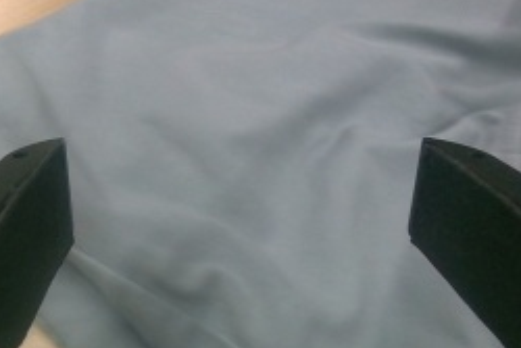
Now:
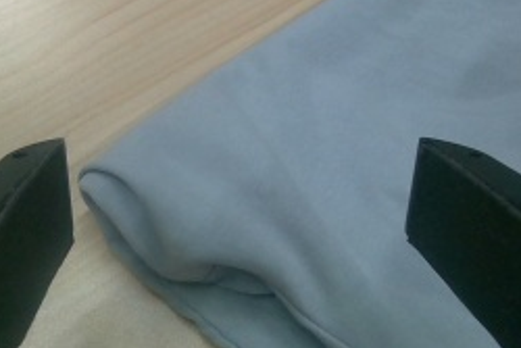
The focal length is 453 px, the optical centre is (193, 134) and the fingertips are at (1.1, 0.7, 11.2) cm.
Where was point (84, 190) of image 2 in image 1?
out of view
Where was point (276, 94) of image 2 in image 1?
[67, 48]
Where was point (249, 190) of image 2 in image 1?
out of view
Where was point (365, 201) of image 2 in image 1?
[130, 132]
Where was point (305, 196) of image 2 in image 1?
[64, 128]
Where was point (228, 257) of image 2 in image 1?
out of view
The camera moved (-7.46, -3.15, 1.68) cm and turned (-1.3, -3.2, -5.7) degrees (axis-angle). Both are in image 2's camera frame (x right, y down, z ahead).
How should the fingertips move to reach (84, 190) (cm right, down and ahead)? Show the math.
Match in image 1: out of view, so can't triangulate
Depth ≈ 13.9 cm
Right of the camera = (x - centre x) × depth / focal length = (84 - 193) × 13.9 / 453 = -3.3 cm
Down from the camera = (y - centre y) × depth / focal length = (190 - 134) × 13.9 / 453 = 1.7 cm
From the fingertips = (right, down, depth) - fingertips = (-3.3, 1.7, 13.9) - (1.1, 0.7, 11.2) = (-4.4, 1.0, 2.7) cm
Between the fingers? no
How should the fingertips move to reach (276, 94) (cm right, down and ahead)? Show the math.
Match in image 1: (67, 48)
Lens distortion: small
Corrected for the turn = (67, 48) rotated by (1.3, 3.2, 5.7) degrees = (103, 28)
Shift in x = 103 - 276 = -173 px
Pixels from centre = 103 - 193 = -90 px
Depth = (focal length × move right - pixels from centre × move ahead) / shift = (453 × (-7.46) - (-90) × 1.68) / (-173) = (-3379.38 - (-151.2)) / (-173) = -3228.18 / (-173) = 18.7 cm
Right of the camera = (x - centre x) × depth / focal length = (276 - 193) × 18.7 / 453 = 3.4 cm
Down from the camera = (y - centre y) × depth / focal length = (94 - 134) × 18.7 / 453 = -1.7 cm
From the fingertips = (right, down, depth) - fingertips = (3.4, -1.7, 18.7) - (1.1, 0.7, 11.2) = (2.3, -2.4, 7.5) cm
Between the fingers? no
